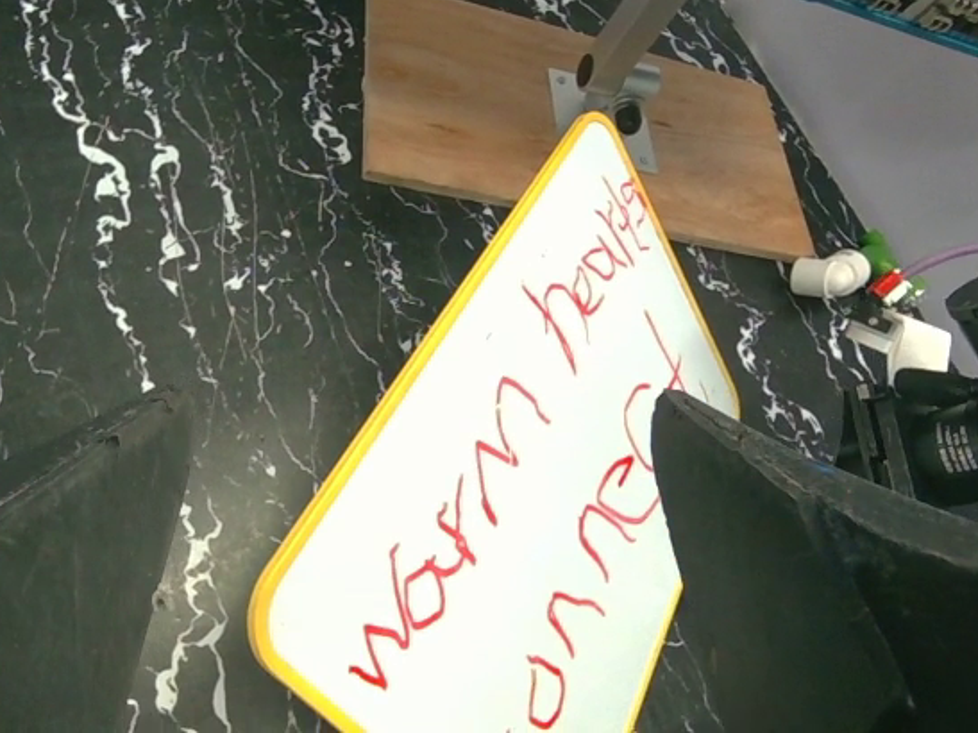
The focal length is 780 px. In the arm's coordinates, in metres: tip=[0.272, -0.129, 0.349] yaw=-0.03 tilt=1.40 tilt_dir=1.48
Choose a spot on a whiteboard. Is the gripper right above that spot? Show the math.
Whiteboard: pixel (469, 589)
Where the gripper would land: (268, 564)
Error right in the picture ≈ 0.101 m
Error up in the picture ≈ 0.005 m (measured in the arm's xy plane; from this camera angle, the point appears below the landing spot)
Picture right, in the arm's axes = (cos(yaw), sin(yaw)) = (cos(-0.03), sin(-0.03)) = (1.000, -0.030)
Picture up, in the arm's axes = (-sin(yaw), cos(yaw)) = (0.030, 1.000)
Move = error right * picture right + error up * picture up = 0.101 * (1.000, -0.030) + 0.005 * (0.030, 1.000) = (0.101, 0.002) m
Goal = tip + move = (0.272, -0.129) + (0.101, 0.002) = (0.373, -0.127) m
Distance to move = sqrt(0.101^2 + 0.002^2) = 0.101 m
Lined up (within 0.02 m)? 0.101 >= 0.02, so no
